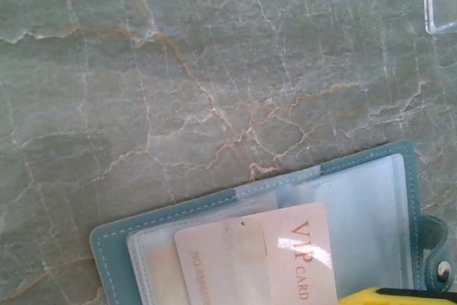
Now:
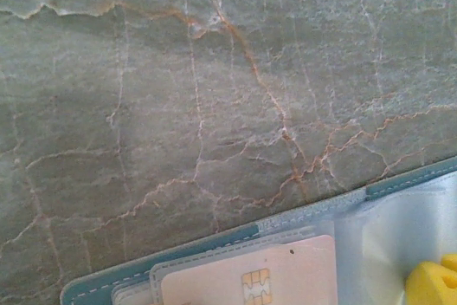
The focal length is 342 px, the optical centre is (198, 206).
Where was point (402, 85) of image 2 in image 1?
[306, 71]
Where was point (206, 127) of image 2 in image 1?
[152, 111]
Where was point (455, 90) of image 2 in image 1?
[352, 72]
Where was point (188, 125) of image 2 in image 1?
[137, 110]
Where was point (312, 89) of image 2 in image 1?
[232, 78]
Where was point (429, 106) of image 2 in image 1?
[332, 85]
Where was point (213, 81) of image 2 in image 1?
[153, 77]
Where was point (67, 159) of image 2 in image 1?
[50, 139]
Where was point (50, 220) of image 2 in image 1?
[41, 184]
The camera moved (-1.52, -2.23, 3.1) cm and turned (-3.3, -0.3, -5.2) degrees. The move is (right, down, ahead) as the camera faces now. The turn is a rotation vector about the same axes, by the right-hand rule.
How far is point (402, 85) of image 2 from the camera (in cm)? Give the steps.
Same point in image 1: (306, 71)
Lens distortion: small
Corrected for the turn = (306, 71) rotated by (3.3, 0.3, 5.2) degrees = (324, 58)
Shift in x = 324 - 402 = -78 px
Pixels from centre = 324 - 198 = 126 px
Depth = (focal length · move right - pixels from centre · move ahead) / shift = (342 · (-1.52) - 126 · 3.1) / (-78) = (-519.84 - 390.6) / (-78) = -910.44 / (-78) = 11.7 cm
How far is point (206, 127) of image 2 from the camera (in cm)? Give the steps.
Same point in image 1: (152, 111)
Lens distortion: small
Corrected for the turn = (152, 111) rotated by (3.3, 0.3, 5.2) degrees = (163, 86)
Shift in x = 163 - 206 = -43 px
Pixels from centre = 163 - 198 = -35 px
Depth = (focal length · move right - pixels from centre · move ahead) / shift = (342 · (-1.52) - (-35) · 3.1) / (-43) = (-519.84 - (-108.5)) / (-43) = -411.34 / (-43) = 9.6 cm
